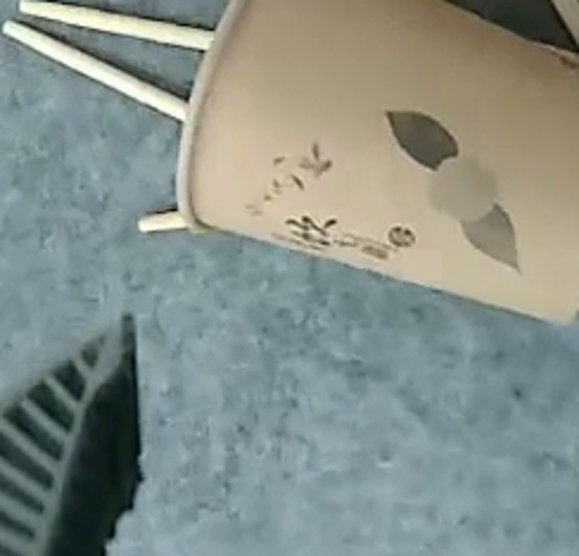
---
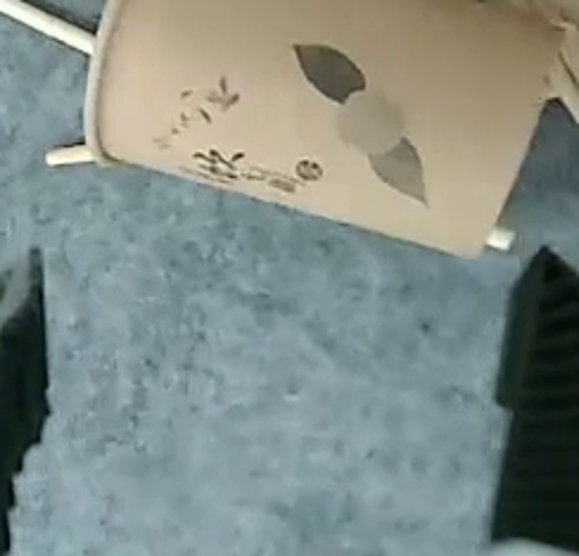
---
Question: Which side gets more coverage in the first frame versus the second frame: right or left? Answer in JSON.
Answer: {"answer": "left"}

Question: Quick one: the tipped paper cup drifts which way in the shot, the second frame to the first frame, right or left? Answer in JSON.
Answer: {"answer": "right"}

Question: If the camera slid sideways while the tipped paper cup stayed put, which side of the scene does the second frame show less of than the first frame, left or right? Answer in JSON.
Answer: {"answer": "left"}

